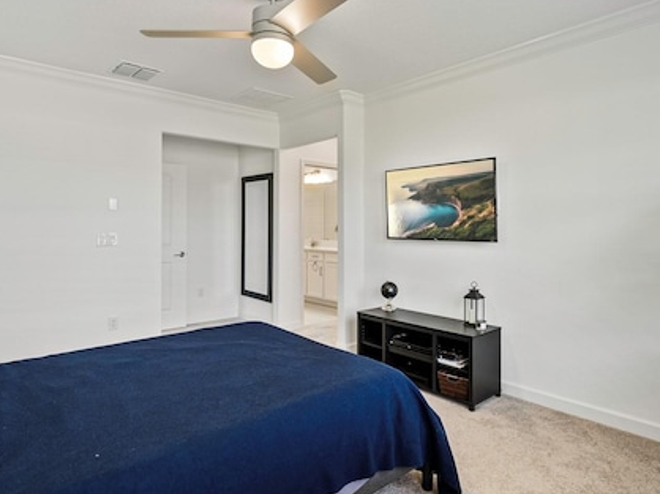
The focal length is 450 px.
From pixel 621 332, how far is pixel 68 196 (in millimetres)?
4245

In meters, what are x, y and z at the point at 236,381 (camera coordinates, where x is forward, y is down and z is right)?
(1.98, 0.58, -0.40)

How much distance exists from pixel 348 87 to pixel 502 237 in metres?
1.96

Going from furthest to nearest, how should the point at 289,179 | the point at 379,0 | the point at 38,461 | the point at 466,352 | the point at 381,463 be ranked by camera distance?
the point at 289,179
the point at 466,352
the point at 379,0
the point at 381,463
the point at 38,461

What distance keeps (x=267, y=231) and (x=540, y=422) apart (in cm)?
366

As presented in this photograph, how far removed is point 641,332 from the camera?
8.73 ft

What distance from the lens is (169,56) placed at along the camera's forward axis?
3.38 m

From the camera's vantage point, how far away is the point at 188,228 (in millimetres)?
5602

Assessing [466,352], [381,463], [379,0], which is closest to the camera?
[381,463]

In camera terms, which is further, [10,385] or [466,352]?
[466,352]

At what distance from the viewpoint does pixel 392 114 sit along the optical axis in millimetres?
4130

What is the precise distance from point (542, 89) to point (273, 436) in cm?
286

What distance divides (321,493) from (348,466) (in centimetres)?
15

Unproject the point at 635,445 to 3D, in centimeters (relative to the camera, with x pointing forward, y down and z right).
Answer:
(258, 114, 177)

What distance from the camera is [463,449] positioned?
261 centimetres

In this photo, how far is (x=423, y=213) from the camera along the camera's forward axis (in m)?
3.86

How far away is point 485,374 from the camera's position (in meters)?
3.22

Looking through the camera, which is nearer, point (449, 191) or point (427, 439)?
point (427, 439)

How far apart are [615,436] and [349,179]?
2.89 m

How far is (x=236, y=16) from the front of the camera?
8.82 feet

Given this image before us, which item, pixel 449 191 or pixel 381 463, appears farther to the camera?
pixel 449 191

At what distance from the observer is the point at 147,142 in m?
4.22

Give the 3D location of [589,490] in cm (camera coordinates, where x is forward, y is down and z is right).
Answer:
(217, 117, 126)
